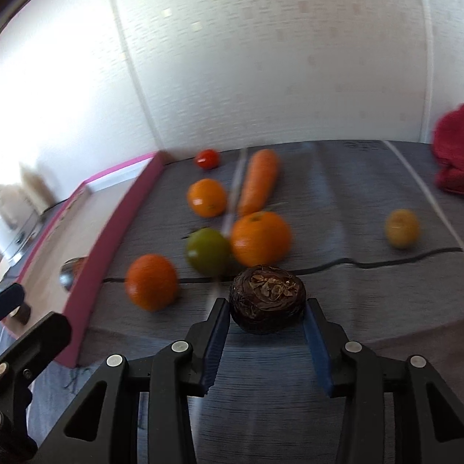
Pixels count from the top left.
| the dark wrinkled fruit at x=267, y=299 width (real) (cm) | 4.1 |
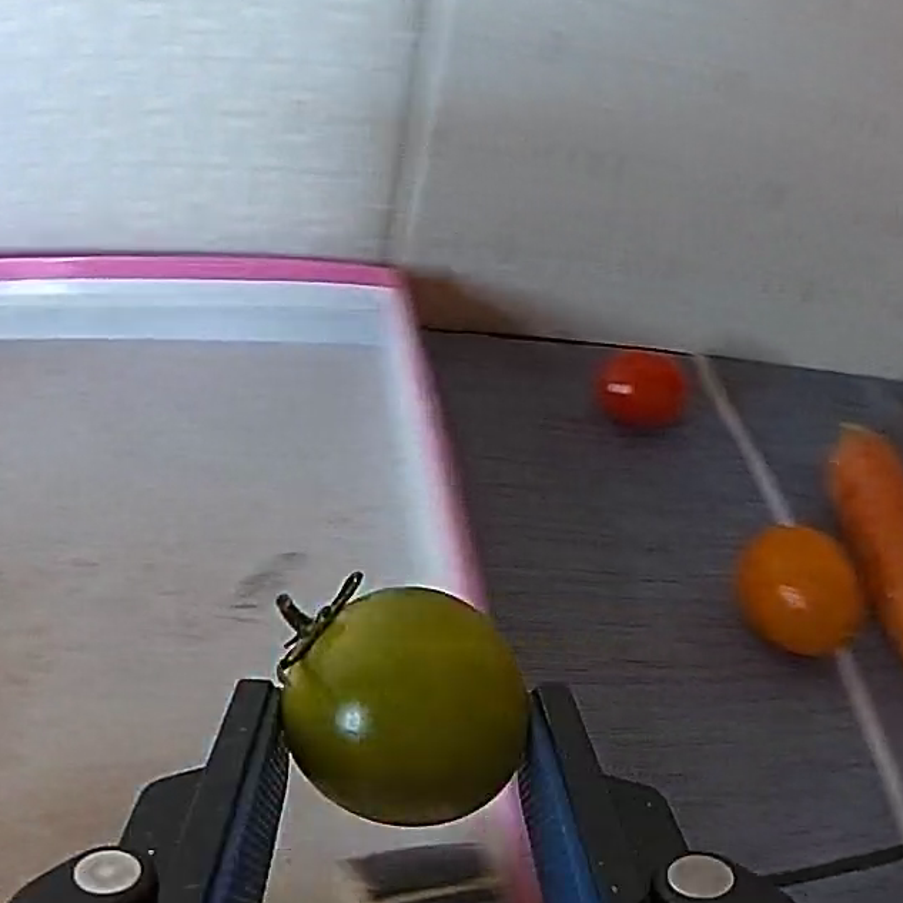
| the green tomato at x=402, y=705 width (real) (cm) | 3.1 |
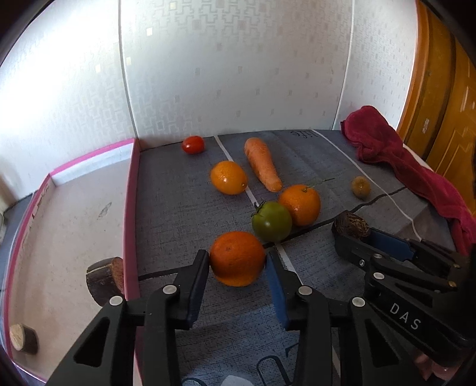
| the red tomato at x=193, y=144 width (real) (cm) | 3.2 |
